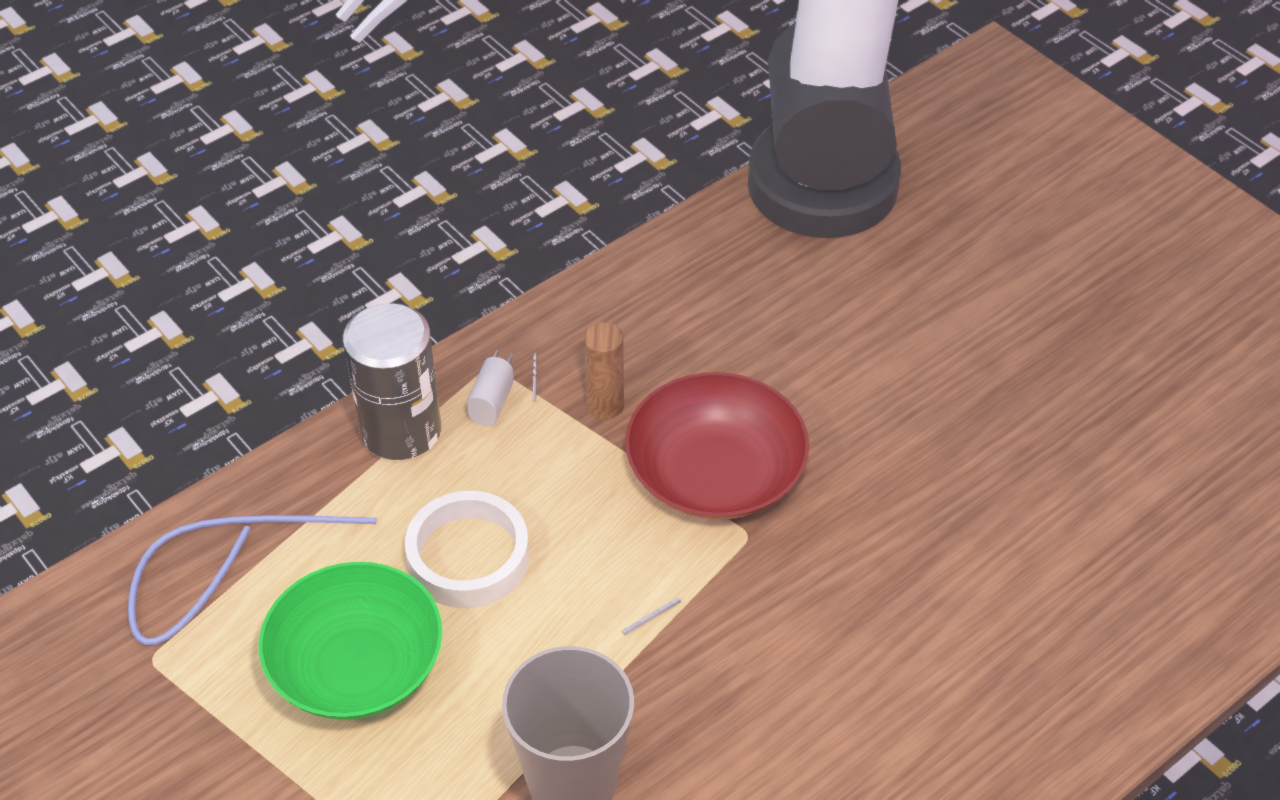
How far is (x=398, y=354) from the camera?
144.1 cm

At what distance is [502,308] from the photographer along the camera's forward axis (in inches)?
64.57

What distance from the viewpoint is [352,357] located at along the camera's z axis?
144.5cm

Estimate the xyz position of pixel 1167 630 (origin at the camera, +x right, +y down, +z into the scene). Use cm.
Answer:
(39.6, 17.3, 142.8)

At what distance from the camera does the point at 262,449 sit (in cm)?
154.0

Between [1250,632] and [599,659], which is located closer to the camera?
[599,659]

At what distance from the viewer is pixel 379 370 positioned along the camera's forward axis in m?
1.441

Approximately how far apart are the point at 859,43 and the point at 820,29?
3.4 cm

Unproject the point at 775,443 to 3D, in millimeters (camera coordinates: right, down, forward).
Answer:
(109, 35, 1526)

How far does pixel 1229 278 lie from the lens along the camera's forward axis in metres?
1.662

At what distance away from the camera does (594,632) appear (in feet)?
4.675

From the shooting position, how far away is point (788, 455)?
4.960 ft

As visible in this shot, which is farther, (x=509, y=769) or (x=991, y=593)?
(x=991, y=593)

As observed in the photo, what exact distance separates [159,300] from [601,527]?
1.418 m

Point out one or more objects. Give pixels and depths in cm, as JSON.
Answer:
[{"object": "bowl", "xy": [717, 445], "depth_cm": 153.5}]

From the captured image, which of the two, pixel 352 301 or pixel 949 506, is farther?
pixel 352 301

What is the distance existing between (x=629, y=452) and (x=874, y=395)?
8.87 inches

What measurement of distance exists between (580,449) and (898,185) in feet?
1.319
